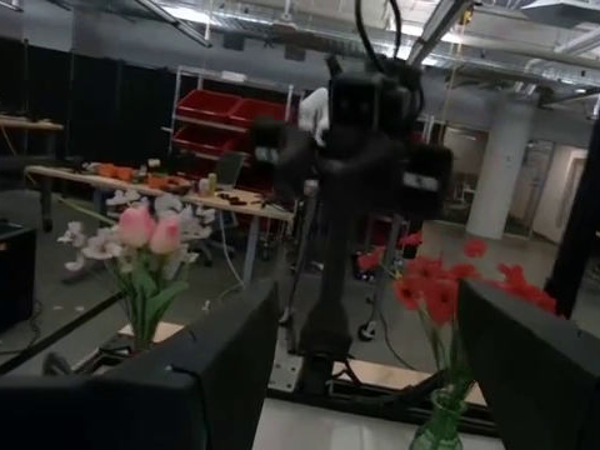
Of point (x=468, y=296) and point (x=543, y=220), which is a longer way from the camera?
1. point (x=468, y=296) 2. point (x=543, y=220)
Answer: 2. point (x=543, y=220)
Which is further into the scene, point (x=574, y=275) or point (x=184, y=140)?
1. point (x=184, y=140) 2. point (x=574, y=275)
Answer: 1. point (x=184, y=140)
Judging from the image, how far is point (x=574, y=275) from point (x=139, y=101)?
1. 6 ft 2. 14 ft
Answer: 2. 14 ft
